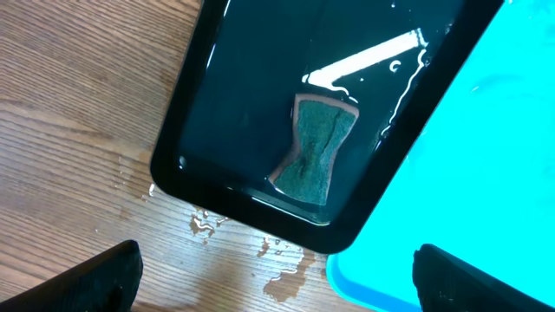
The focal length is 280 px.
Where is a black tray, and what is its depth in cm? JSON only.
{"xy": [217, 103], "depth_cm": 24.8}
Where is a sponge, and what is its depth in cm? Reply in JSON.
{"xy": [316, 149], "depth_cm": 23.6}
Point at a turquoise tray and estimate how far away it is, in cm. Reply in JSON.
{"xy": [494, 156], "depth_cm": 26.1}
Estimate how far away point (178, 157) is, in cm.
26.3
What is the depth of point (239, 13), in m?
0.225
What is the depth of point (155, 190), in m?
0.279
